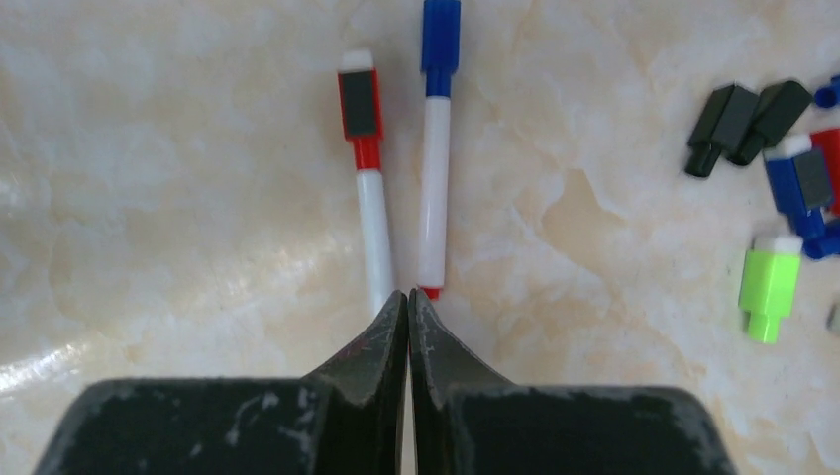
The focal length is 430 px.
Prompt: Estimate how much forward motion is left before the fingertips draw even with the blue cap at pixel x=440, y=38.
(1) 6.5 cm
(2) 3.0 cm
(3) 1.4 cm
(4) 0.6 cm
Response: (1) 6.5 cm

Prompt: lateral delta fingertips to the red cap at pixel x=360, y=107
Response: left: 1.6 cm

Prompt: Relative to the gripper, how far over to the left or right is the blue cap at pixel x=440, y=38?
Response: right: 1.1 cm

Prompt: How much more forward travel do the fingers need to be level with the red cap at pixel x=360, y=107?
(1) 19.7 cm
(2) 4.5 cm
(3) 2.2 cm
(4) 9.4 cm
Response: (2) 4.5 cm

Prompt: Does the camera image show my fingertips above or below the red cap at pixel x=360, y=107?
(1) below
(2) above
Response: (1) below

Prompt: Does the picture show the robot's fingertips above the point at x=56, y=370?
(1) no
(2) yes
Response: (2) yes

